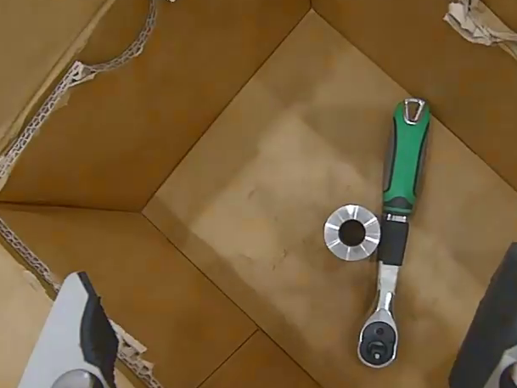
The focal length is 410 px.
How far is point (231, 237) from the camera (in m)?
0.34
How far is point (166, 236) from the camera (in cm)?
34.7
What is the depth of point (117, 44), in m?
0.21
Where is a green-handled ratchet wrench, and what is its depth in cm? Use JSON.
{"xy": [404, 165], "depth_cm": 30.1}
